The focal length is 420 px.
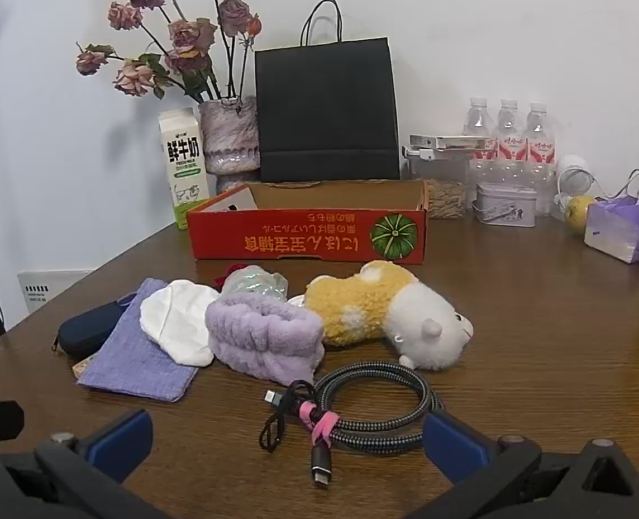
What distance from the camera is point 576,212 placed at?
0.61 m

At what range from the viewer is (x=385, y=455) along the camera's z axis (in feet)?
0.74

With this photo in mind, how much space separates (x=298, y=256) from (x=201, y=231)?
144 mm

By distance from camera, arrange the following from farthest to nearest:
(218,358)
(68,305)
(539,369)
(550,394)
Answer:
(68,305) → (218,358) → (539,369) → (550,394)

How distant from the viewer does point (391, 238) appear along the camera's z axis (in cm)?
50.9

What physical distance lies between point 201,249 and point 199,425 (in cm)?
35.6

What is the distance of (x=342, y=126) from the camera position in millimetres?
712

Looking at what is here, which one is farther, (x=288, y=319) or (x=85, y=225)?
(x=85, y=225)

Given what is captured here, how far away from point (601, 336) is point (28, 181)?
4.512 ft

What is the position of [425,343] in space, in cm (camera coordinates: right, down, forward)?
(7.8, 6.0, 29.1)

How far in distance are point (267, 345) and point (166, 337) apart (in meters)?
0.10

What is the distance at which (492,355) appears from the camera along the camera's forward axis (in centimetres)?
32.0

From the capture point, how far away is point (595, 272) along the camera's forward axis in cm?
47.5

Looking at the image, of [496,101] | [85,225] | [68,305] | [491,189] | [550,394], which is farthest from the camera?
[85,225]

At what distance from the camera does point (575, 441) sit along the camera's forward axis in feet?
0.71

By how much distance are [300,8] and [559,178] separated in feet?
1.98

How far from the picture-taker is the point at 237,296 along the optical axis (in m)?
0.33

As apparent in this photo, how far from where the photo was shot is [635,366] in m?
0.28

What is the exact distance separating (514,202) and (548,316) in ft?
1.14

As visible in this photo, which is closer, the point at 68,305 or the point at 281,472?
the point at 281,472

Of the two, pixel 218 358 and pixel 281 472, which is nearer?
pixel 281 472

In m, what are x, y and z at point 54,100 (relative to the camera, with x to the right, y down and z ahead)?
(-0.710, -0.468, 0.916)

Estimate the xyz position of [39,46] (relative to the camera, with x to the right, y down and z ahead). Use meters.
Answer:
(-0.760, -0.639, 0.864)
